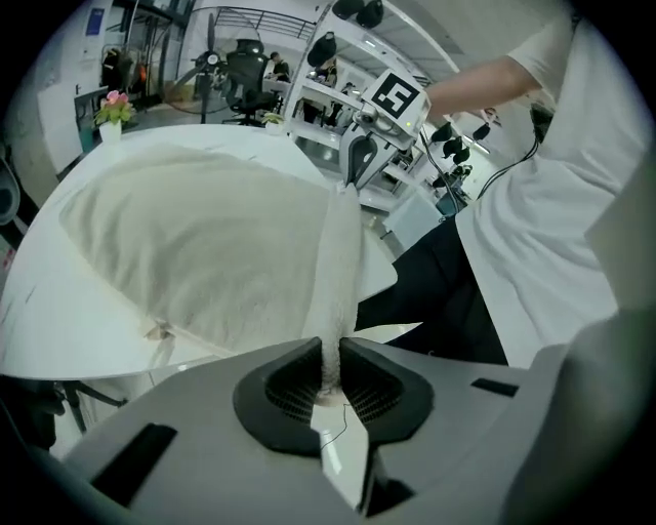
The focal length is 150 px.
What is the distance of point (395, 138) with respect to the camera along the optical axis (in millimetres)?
199

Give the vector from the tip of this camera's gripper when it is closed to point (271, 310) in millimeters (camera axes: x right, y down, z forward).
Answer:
(-61, -8, 24)

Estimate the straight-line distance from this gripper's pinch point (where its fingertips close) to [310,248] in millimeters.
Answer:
118

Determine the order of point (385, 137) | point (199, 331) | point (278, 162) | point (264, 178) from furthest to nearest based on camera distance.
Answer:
point (278, 162) → point (264, 178) → point (385, 137) → point (199, 331)

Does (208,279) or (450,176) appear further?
(450,176)

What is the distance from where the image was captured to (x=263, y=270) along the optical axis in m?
0.154

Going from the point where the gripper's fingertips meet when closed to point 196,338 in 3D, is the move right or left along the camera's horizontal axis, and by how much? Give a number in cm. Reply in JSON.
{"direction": "left", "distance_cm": 11.5}

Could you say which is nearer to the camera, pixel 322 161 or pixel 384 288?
pixel 384 288

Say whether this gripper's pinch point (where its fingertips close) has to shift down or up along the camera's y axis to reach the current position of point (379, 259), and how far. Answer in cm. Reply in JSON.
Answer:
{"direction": "up", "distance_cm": 5.5}

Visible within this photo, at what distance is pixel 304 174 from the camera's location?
330mm

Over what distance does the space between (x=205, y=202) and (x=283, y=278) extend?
0.156m

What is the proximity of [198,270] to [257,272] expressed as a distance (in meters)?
0.059

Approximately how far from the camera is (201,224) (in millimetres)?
151

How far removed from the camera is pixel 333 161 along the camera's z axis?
182.2 cm

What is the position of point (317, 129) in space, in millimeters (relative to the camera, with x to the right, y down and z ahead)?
(-109, -1257, 1213)

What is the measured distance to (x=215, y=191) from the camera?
19.0 centimetres

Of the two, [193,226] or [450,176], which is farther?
[450,176]

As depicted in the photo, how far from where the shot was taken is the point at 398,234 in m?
1.452

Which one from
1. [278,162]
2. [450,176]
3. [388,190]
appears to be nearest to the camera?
[278,162]

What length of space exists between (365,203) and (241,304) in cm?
186.1

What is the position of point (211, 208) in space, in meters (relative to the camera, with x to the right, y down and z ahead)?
(-0.154, -0.069, 0.169)

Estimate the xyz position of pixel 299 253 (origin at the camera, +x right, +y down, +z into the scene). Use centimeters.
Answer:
(-3.5, -0.9, 18.8)

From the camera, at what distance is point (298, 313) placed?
145 millimetres

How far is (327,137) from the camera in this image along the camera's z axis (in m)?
1.137

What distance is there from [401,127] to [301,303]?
0.272 meters

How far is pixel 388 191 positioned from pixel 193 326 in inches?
110.00

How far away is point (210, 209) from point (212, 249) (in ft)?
0.228
